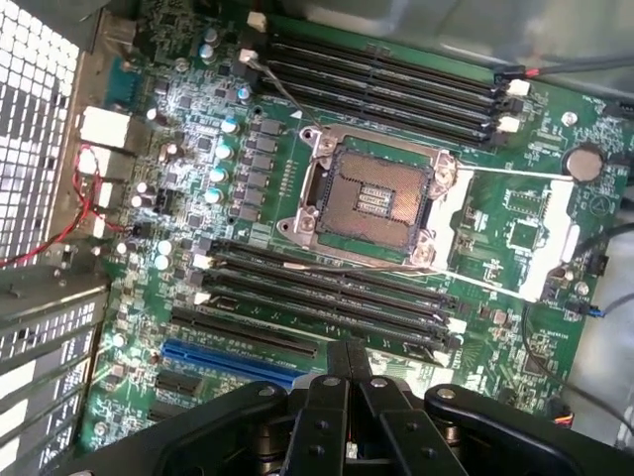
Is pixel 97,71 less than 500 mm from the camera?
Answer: yep
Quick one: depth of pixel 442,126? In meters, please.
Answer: around 0.225 m
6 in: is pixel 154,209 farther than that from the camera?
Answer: yep
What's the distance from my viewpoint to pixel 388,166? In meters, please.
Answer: around 0.227 m
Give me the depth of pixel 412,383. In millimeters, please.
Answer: around 236 mm
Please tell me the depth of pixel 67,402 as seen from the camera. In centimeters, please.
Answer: around 22.4 cm
